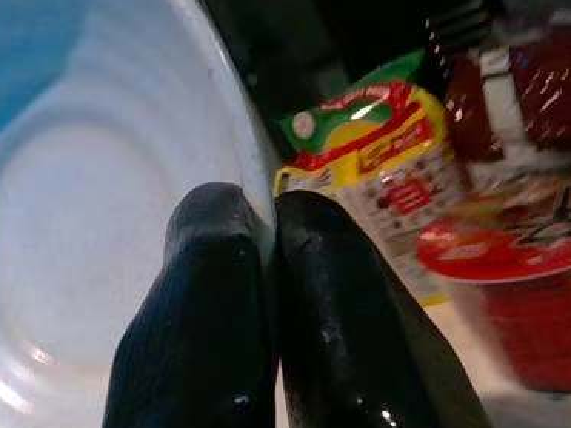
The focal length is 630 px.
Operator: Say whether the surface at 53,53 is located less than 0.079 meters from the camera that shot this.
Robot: No.
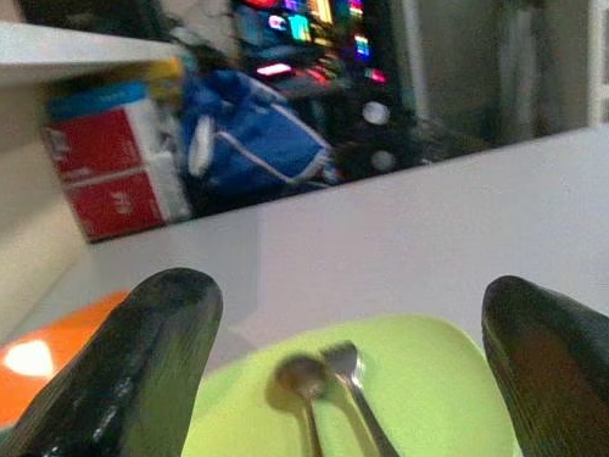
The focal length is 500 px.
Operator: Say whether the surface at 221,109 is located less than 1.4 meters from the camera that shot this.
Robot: Yes.
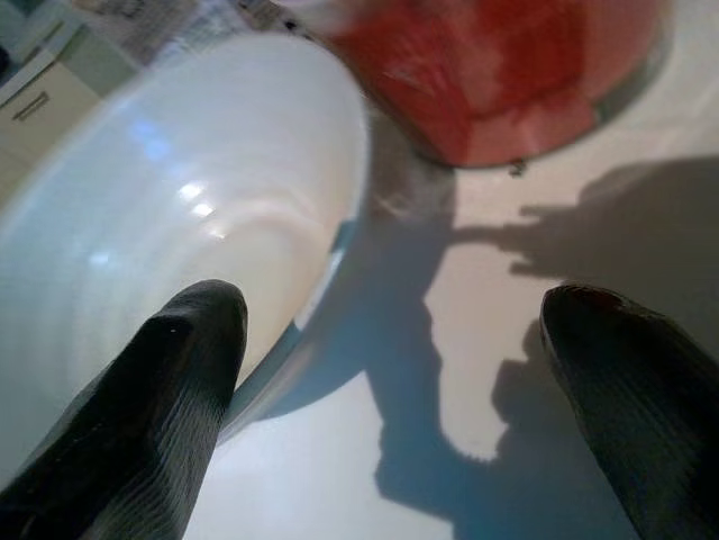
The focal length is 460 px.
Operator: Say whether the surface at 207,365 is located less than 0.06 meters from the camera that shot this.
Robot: No.
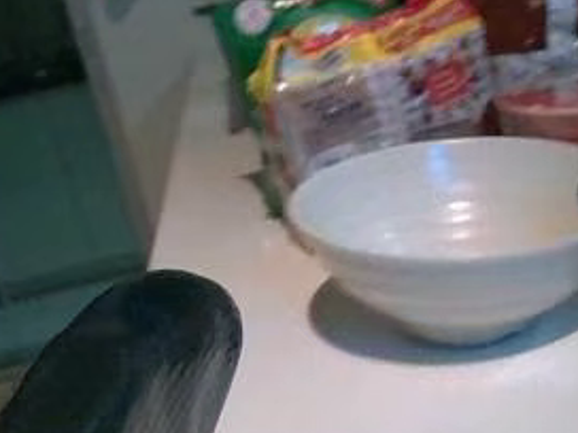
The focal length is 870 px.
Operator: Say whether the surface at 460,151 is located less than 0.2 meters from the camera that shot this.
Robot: No.
